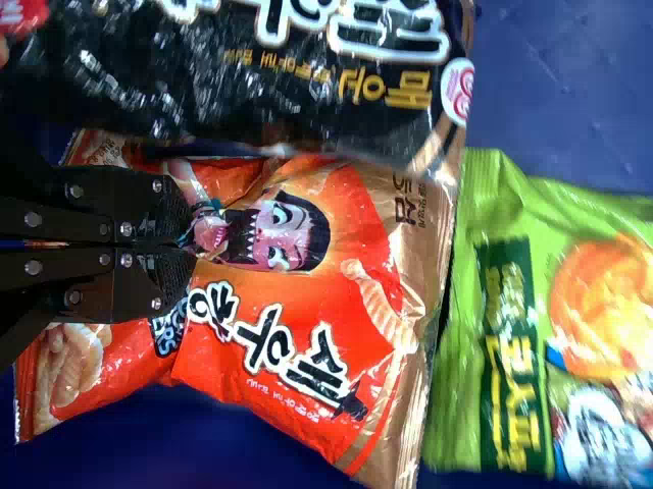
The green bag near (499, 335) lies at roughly 7.7 inches from the camera.
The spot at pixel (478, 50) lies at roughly 8.8 inches from the camera.
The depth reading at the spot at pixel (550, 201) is 7.8 inches.
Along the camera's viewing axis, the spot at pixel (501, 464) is 7.7 inches out.
